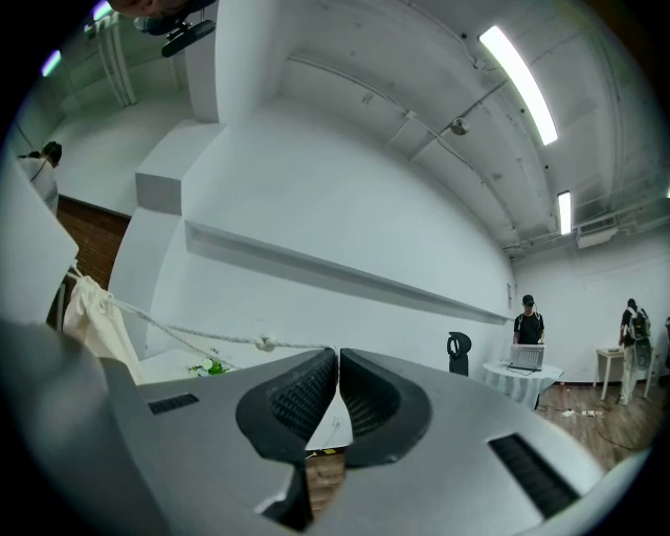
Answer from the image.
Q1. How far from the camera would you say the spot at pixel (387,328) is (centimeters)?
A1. Roughly 123.4 centimeters.

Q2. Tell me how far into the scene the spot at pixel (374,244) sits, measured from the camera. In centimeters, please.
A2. I'd say 114.8 centimeters.

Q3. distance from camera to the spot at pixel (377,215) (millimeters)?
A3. Close to 1218 millimeters.

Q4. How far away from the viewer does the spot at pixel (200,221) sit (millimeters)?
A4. Its depth is about 724 millimeters.

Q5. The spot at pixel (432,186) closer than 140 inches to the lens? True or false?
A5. True

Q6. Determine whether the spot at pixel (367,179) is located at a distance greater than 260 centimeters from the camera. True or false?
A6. False

